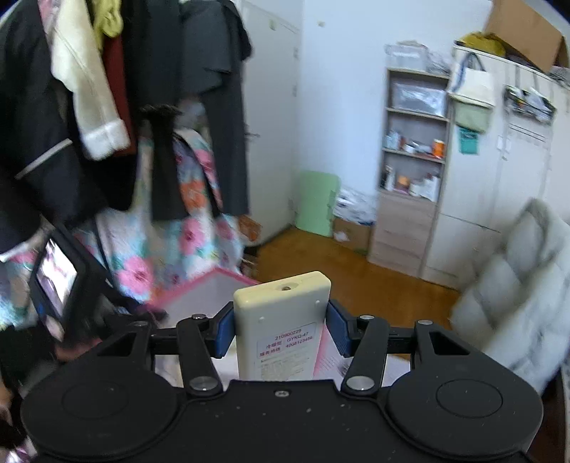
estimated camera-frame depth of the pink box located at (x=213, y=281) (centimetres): 42
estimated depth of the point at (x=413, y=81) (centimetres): 139
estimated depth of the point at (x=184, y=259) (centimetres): 114
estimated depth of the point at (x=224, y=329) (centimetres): 11
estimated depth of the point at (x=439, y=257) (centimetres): 171
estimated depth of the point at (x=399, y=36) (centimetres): 140
